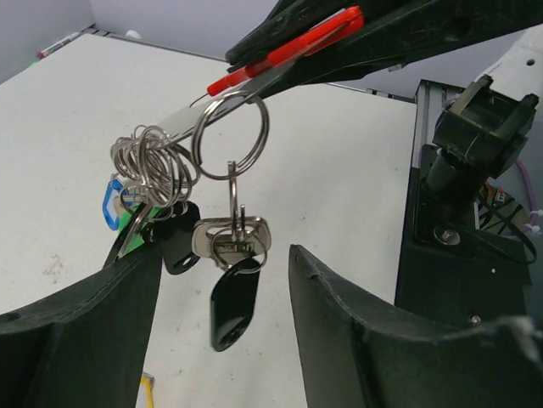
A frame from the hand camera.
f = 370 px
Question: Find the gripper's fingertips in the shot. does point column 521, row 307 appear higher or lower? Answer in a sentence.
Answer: Point column 521, row 307 is lower in the shot.

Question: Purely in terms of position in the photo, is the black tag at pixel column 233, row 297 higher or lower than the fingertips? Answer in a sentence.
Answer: In the photo, the black tag at pixel column 233, row 297 appears lower than the fingertips.

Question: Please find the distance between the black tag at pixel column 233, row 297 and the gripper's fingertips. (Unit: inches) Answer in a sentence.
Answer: Distance from the claw tips to the black tag at pixel column 233, row 297 is estimated at 1.3 in.

